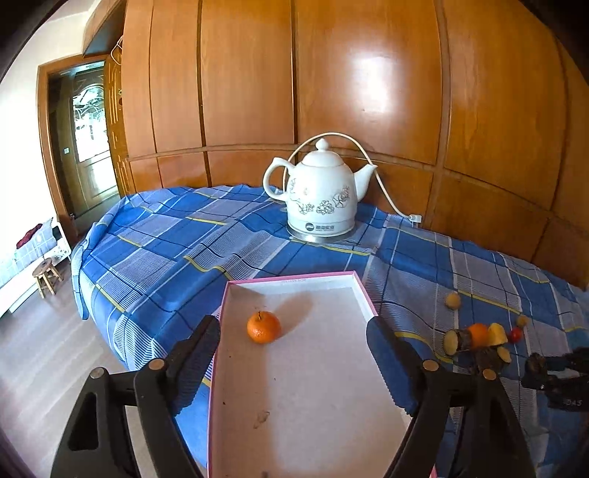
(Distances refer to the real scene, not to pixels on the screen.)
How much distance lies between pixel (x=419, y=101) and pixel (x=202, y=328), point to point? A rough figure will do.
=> 59 cm
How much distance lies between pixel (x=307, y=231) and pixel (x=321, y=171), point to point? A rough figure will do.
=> 12 cm
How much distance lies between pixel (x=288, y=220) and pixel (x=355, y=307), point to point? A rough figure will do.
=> 26 cm
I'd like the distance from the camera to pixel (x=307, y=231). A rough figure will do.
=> 45 cm
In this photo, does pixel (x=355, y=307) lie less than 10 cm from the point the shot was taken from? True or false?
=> False
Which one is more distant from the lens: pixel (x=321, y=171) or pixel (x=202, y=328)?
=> Pixel (x=321, y=171)
